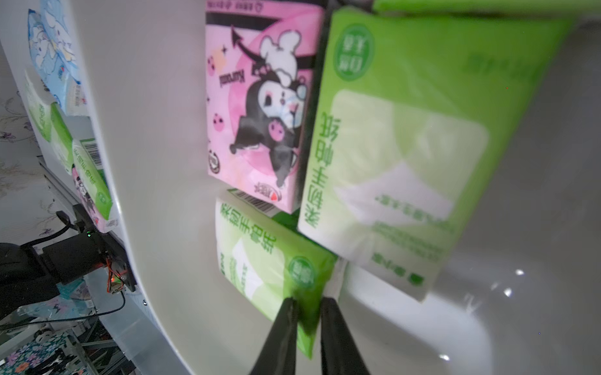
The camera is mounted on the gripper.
<question>I'd like the distance from the camera to the spot at 109,7.
(A) 4 centimetres
(B) 1 centimetre
(C) 7 centimetres
(D) 2 centimetres</question>
<answer>C</answer>
<question>What distance separates the spot at 393,39 from the camera?
(A) 2 centimetres
(B) 5 centimetres
(C) 10 centimetres
(D) 3 centimetres</question>
<answer>B</answer>
<question>which one closer to camera, the spot at 44,176 or the spot at 246,339?
(A) the spot at 44,176
(B) the spot at 246,339</question>
<answer>B</answer>
<question>distance the spot at 421,290 and the spot at 399,143
(A) 7 centimetres
(B) 4 centimetres</question>
<answer>B</answer>
<question>Estimate the camera's range to the spot at 399,143.
(A) 24 centimetres
(B) 6 centimetres
(C) 3 centimetres
(D) 12 centimetres</question>
<answer>B</answer>
<question>I need to know if the spot at 295,264 is closer than 4.3 centimetres to the camera.
(A) Yes
(B) No</question>
<answer>B</answer>
<question>quick q: the spot at 421,290 under 4 centimetres from the cam?
(A) Yes
(B) No</question>
<answer>B</answer>
